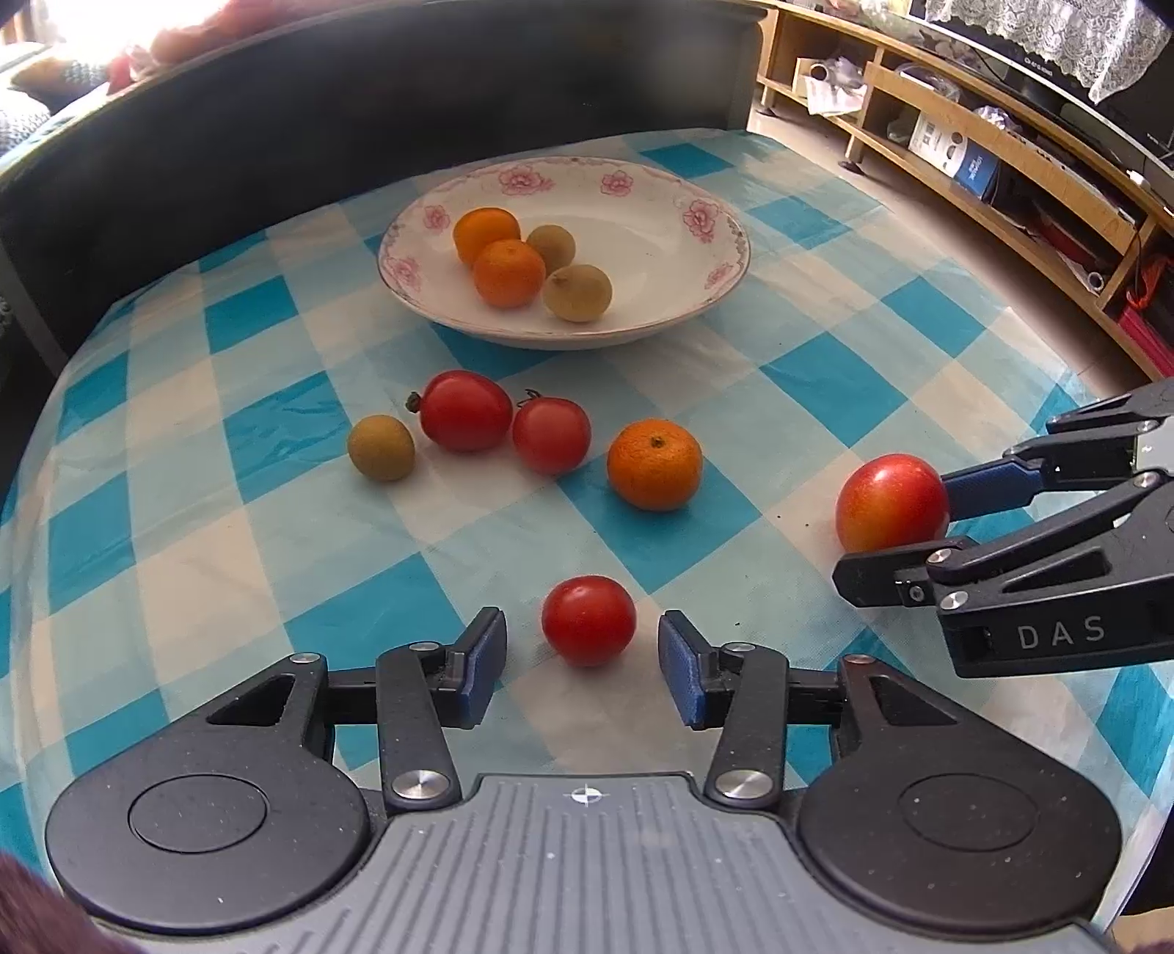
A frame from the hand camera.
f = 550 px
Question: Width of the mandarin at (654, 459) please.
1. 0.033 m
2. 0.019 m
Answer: 1

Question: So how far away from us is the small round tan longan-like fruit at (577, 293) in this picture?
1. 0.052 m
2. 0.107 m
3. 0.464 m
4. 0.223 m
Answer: 4

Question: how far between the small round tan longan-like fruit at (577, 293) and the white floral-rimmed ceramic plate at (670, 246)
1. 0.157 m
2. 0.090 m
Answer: 2

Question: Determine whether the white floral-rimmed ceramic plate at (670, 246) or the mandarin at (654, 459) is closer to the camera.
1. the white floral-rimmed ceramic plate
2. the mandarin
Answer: 2

